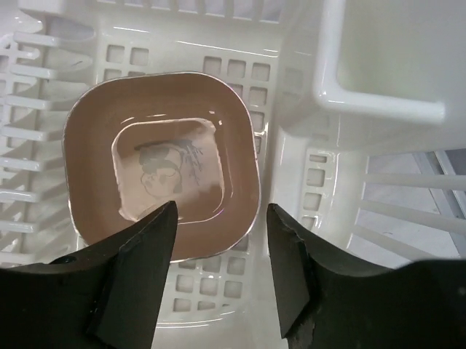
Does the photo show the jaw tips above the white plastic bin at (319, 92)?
no
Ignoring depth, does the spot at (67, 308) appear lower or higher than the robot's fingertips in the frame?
lower
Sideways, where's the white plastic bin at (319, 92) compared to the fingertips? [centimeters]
right by 5.4
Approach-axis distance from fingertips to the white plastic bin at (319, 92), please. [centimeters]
5.5
